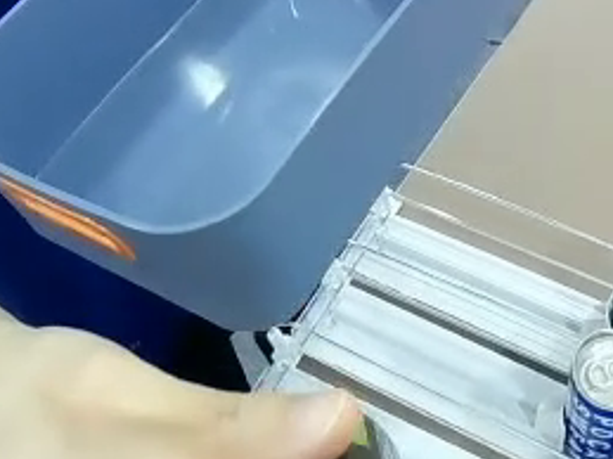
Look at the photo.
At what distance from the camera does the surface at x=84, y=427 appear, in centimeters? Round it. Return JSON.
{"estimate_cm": 22}

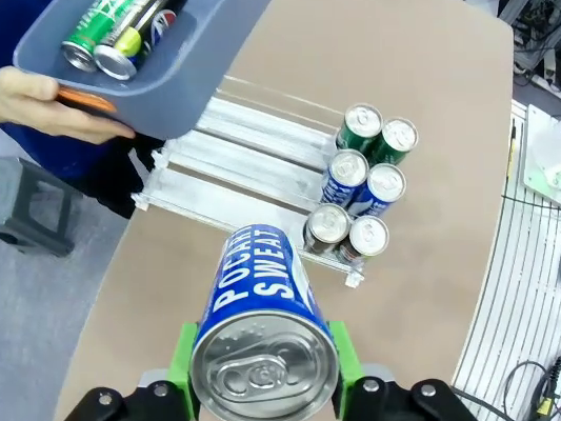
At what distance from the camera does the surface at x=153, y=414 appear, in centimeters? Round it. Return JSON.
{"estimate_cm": 9}

